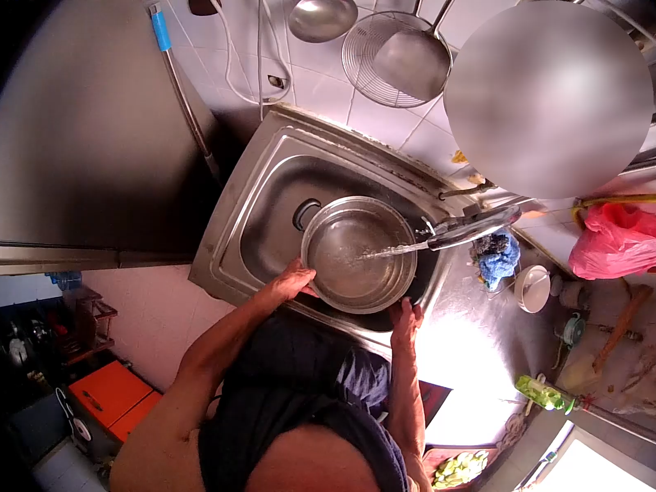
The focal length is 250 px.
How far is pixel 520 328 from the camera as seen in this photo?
25.33 inches

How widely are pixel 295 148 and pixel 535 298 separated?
0.869 metres

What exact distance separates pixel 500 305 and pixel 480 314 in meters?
0.087

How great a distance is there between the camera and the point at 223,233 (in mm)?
634

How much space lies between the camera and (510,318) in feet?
2.121

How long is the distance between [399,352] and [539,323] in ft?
2.091

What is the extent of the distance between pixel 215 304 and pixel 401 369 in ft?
3.985

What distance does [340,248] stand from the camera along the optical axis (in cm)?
76.7

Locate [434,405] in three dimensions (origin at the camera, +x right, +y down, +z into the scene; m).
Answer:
(0.354, 0.549, 0.681)

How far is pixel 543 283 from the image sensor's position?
1.928 ft

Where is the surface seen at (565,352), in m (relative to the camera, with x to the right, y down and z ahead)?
(0.960, 0.434, 0.607)

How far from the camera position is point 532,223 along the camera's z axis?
62.2cm

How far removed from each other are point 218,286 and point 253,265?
0.136 m

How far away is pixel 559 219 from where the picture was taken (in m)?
0.432

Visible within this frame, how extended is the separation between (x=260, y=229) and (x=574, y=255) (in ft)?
2.858

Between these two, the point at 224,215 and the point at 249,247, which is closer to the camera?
the point at 224,215

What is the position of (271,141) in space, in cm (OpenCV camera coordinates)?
(-16.1, -28.9, 64.6)

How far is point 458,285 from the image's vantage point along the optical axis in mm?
645

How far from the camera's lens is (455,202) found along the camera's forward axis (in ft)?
2.087
